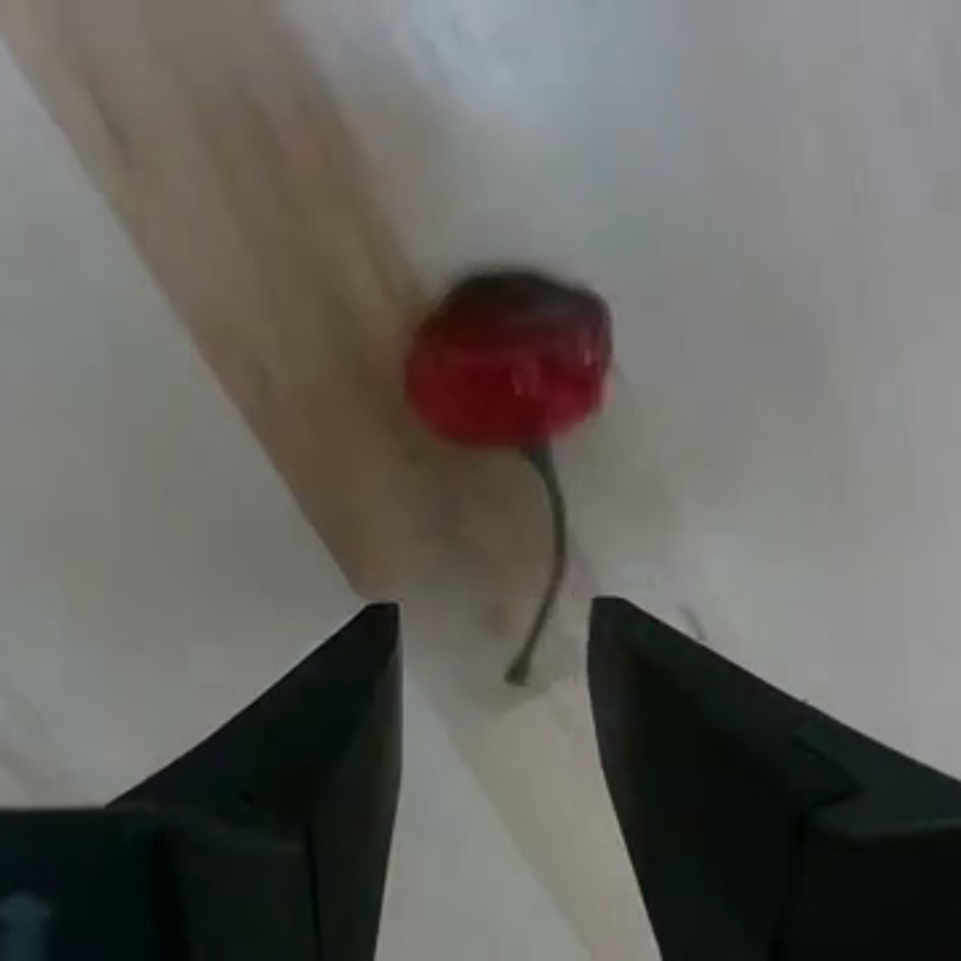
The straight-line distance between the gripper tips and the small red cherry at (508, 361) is 1.5 inches.
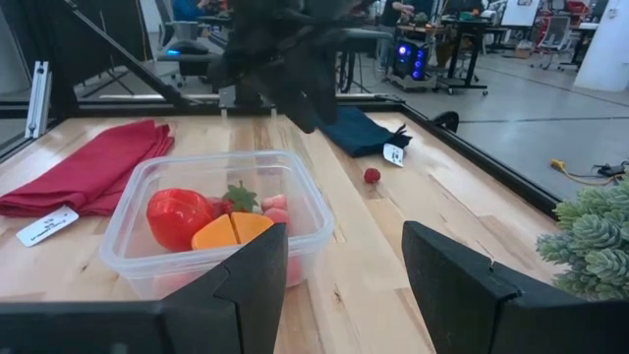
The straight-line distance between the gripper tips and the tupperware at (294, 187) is 9.2 inches.
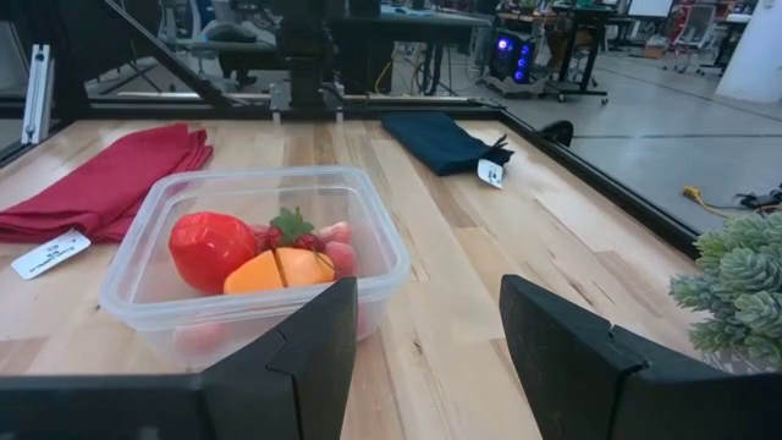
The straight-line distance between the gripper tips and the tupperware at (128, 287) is 7.3 inches.
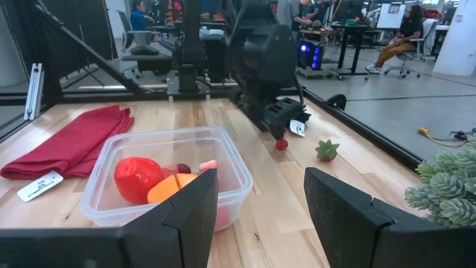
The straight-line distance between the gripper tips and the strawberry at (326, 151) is 13.3 inches.
